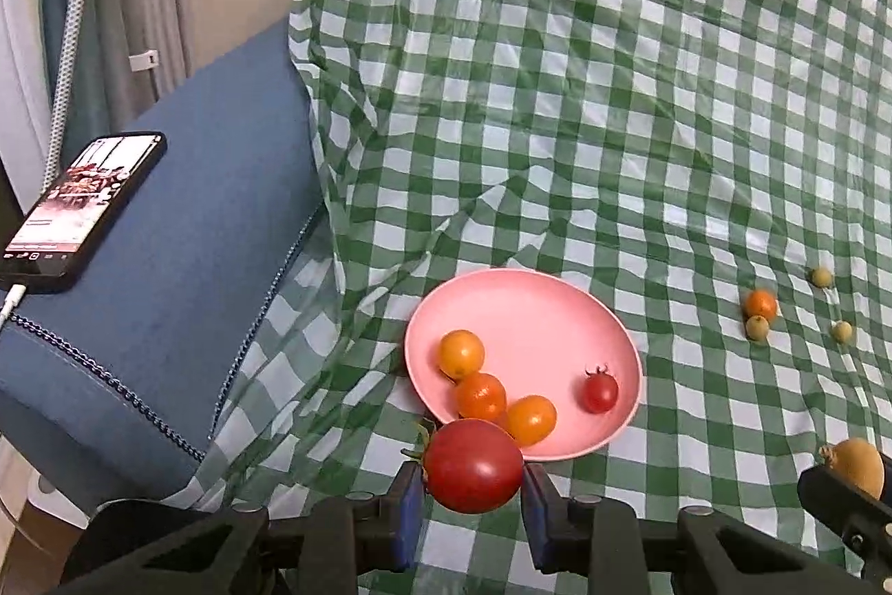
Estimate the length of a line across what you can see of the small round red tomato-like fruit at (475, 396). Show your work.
Physical span ≈ 3.7 cm
Edge pixels: (455, 396), (505, 396)
Apparent span = 505 - 455 = 50 px
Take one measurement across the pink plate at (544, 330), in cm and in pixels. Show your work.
Physical span ≈ 20.0 cm
Edge pixels: (414, 312), (636, 409)
Apparent span = √((636 - 414)² + (409 - 312)²) = 242 px
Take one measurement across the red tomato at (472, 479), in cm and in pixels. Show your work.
Physical span ≈ 2.7 cm
Edge pixels: (472, 419), (472, 513)
Apparent span = 513 - 419 = 94 px
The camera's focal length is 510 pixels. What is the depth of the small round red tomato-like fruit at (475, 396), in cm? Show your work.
Depth = focal length · physical span / apparent span = 510 · 3.7 / 50 = 37.7 cm
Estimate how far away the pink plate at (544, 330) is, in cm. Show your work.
Depth = focal length · physical span / apparent span = 510 · 20.0 / 242 = 42.1 cm
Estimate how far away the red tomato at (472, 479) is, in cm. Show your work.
Depth = focal length · physical span / apparent span = 510 · 2.7 / 94 = 14.6 cm
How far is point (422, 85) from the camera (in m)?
0.58
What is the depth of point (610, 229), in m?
0.58
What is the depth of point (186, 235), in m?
0.29
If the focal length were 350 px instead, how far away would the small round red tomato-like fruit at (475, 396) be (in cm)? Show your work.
Depth = focal length · physical span / apparent span = 350 · 3.7 / 50 = 25.9 cm
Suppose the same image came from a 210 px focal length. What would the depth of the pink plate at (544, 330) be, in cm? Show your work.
Depth = focal length · physical span / apparent span = 210 · 20.0 / 242 = 17.4 cm
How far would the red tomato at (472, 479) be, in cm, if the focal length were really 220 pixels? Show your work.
Depth = focal length · physical span / apparent span = 220 · 2.7 / 94 = 6.3 cm
